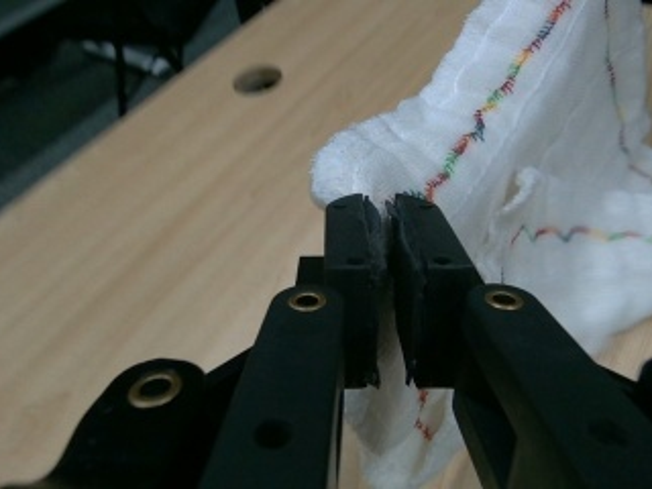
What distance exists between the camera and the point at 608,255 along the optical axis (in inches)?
9.77

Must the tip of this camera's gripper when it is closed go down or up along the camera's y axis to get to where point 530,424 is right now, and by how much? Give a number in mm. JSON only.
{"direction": "down", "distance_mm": 21}

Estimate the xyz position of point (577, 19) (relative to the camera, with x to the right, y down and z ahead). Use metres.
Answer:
(0.117, -0.105, 0.198)

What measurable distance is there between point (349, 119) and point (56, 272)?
25.5 cm

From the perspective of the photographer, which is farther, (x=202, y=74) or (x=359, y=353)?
(x=202, y=74)

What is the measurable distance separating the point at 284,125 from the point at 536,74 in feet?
0.789

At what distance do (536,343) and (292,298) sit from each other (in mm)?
40

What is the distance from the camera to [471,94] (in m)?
0.176

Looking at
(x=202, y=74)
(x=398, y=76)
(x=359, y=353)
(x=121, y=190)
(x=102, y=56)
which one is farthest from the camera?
(x=102, y=56)

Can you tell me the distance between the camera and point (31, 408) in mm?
265

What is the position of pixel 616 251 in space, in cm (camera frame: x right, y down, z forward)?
(17.0, 0.4, 24.8)

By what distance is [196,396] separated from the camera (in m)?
0.062

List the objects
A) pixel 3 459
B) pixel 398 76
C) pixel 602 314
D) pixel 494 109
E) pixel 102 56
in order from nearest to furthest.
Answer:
pixel 494 109 → pixel 602 314 → pixel 3 459 → pixel 398 76 → pixel 102 56

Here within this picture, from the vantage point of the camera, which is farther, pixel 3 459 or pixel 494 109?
pixel 3 459

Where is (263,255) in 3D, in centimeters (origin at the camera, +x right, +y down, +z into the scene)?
(-4.2, 0.8, 30.5)

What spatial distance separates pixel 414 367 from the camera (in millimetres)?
90

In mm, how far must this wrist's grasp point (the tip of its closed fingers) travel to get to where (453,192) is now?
56

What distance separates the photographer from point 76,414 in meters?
0.258

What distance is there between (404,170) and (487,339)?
8.6 centimetres

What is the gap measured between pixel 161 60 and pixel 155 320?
173.2cm

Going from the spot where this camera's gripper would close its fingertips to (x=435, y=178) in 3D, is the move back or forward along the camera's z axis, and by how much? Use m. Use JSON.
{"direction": "forward", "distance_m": 0.040}

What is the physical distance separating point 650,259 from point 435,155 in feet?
0.569

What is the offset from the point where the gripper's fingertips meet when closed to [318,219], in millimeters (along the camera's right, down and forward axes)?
(-20, -20, 205)

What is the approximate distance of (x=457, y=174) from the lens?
15.8 centimetres

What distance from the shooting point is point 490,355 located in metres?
0.068

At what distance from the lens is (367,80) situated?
41.0 cm

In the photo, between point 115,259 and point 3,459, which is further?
point 115,259
